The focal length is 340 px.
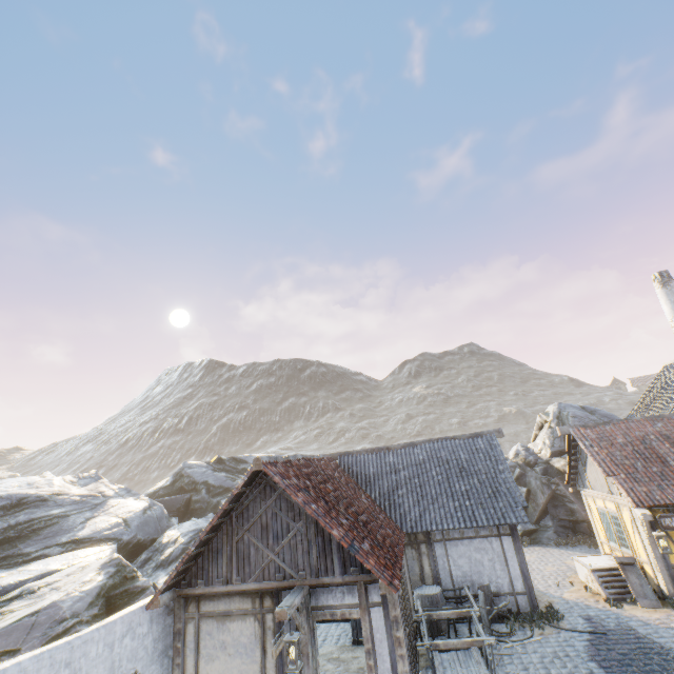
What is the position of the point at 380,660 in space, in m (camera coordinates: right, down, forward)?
(0.99, 7.34, 7.64)

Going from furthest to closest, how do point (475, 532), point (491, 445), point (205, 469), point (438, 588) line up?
1. point (205, 469)
2. point (491, 445)
3. point (475, 532)
4. point (438, 588)

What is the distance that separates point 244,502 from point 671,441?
53.5ft

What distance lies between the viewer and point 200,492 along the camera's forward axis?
2553 cm

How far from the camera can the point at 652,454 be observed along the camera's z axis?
1311 centimetres

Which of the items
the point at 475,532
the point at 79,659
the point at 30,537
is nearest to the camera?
the point at 79,659

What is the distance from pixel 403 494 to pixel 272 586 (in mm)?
6719

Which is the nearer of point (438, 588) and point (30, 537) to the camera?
point (438, 588)

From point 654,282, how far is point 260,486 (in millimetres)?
19867

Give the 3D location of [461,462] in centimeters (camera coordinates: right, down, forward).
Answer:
(516, 520, 1393)

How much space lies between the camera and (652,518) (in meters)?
10.6

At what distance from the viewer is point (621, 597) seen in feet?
38.1

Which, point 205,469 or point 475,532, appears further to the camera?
point 205,469

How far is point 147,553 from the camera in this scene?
58.6 ft

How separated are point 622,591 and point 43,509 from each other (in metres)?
26.6

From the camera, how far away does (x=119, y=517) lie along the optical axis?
18688 mm

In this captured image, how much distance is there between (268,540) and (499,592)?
849 centimetres

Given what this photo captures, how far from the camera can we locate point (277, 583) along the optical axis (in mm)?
8281

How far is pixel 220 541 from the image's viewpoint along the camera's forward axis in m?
8.92

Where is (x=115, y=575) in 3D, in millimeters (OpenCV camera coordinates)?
(-7822, 8416, 11891)

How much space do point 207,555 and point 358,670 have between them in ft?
18.5

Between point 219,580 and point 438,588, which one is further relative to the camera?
point 438,588

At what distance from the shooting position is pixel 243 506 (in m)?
9.05
